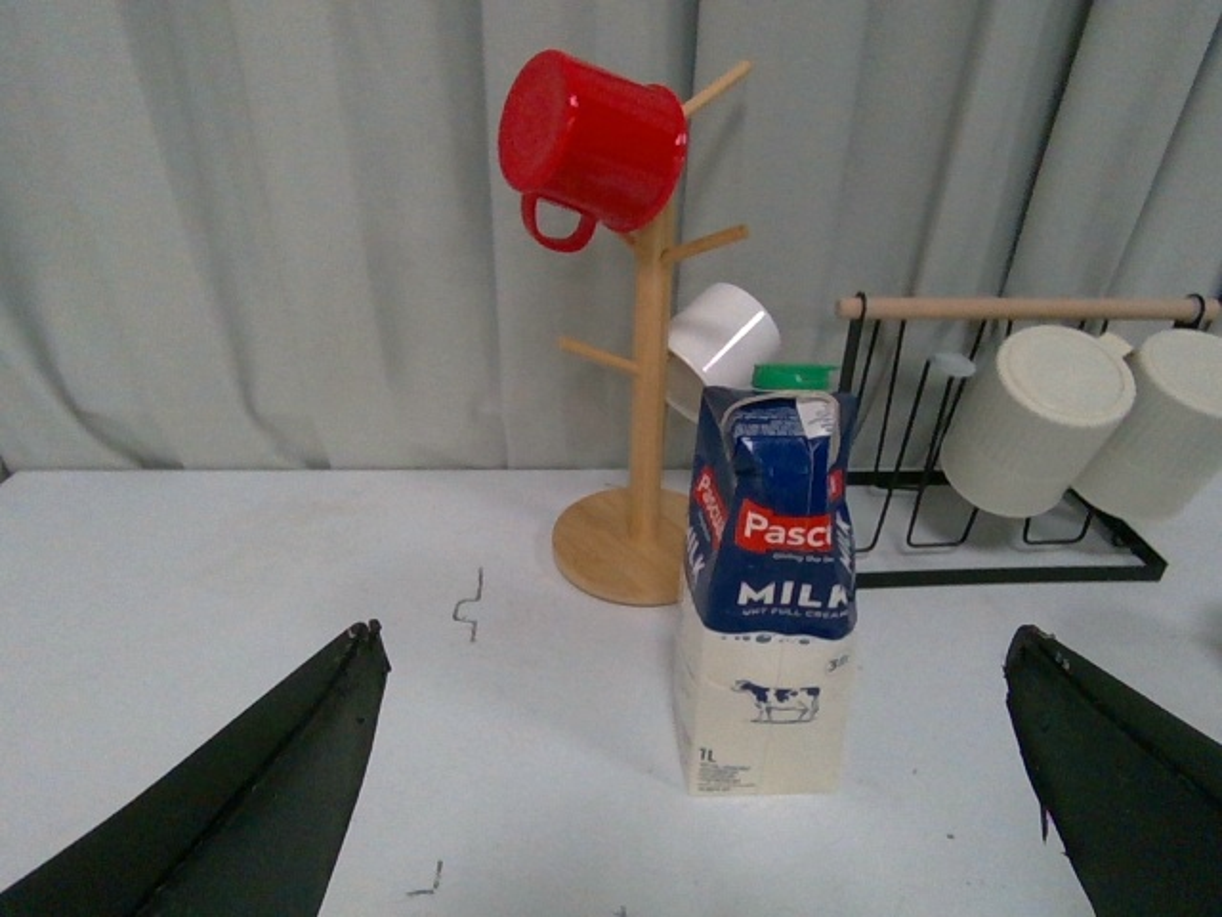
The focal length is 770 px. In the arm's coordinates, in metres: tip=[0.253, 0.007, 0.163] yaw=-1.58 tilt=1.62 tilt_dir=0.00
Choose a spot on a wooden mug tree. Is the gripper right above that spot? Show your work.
Wooden mug tree: at (617, 543)
Spot straight below the gripper: below the image
Gap right in the image: about 0.003 m
Gap up in the image: about 0.358 m
Image right, in the arm's axes = (cos(yaw), sin(yaw)) = (cos(-1.58), sin(-1.58)) = (-0.009, -1.000)
Image up, in the arm's axes = (-sin(yaw), cos(yaw)) = (1.000, -0.009)
Move = gap right * image right + gap up * image up = 0.003 * (-0.009, -1.000) + 0.358 * (1.000, -0.009) = (0.358, -0.006) m
Target = tip + move = (0.253, 0.007) + (0.358, -0.006) = (0.611, 0.001) m
Length of the move = sqrt(0.358^2 + (-0.006)^2) = 0.358 m
Lined up (within 0.02 m)? 0.358 >= 0.02, so no
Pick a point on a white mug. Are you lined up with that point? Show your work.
White mug: at (722, 333)
Spot straight below the gripper: below the image
Gap right in the image: about 0.061 m
Gap up in the image: about 0.370 m
Image right, in the arm's axes = (cos(yaw), sin(yaw)) = (cos(-1.58), sin(-1.58)) = (-0.009, -1.000)
Image up, in the arm's axes = (-sin(yaw), cos(yaw)) = (1.000, -0.009)
Move = gap right * image right + gap up * image up = 0.061 * (-0.009, -1.000) + 0.370 * (1.000, -0.009) = (0.369, -0.064) m
Target = tip + move = (0.253, 0.007) + (0.369, -0.064) = (0.622, -0.057) m
Length of the move = sqrt(0.369^2 + (-0.064)^2) = 0.375 m
Lined up (within 0.02 m)? 0.375 >= 0.02, so no
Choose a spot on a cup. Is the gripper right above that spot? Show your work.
Cup: at (592, 142)
Spot straight below the gripper: below the image
Gap right in the image: about -0.019 m
Gap up in the image: about 0.289 m
Image right, in the arm's axes = (cos(yaw), sin(yaw)) = (cos(-1.58), sin(-1.58)) = (-0.009, -1.000)
Image up, in the arm's axes = (-sin(yaw), cos(yaw)) = (1.000, -0.009)
Move = gap right * image right + gap up * image up = -0.019 * (-0.009, -1.000) + 0.289 * (1.000, -0.009) = (0.289, 0.016) m
Target = tip + move = (0.253, 0.007) + (0.289, 0.016) = (0.542, 0.023) m
Length of the move = sqrt(0.289^2 + 0.016^2) = 0.289 m
Lined up (within 0.02 m)? 0.289 >= 0.02, so no
